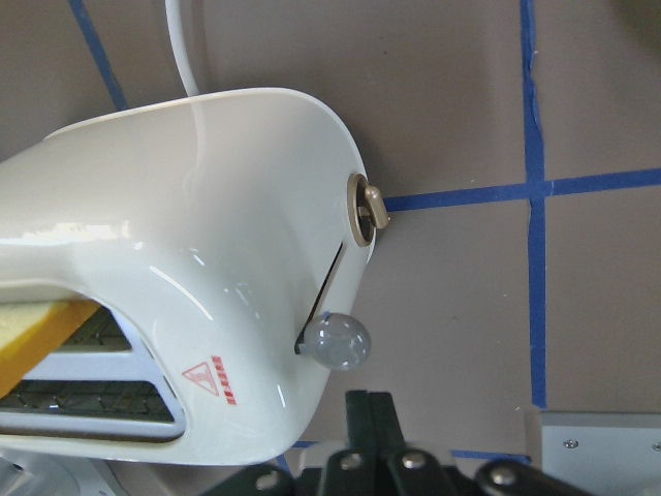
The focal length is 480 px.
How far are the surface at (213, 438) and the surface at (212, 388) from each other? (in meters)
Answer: 0.033 m
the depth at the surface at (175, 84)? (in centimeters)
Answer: 28.9 cm
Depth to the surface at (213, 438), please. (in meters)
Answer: 0.193 m
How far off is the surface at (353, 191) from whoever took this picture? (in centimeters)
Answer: 24.8 cm
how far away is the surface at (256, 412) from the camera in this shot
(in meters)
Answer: 0.176 m
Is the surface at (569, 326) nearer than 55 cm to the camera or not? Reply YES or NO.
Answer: YES
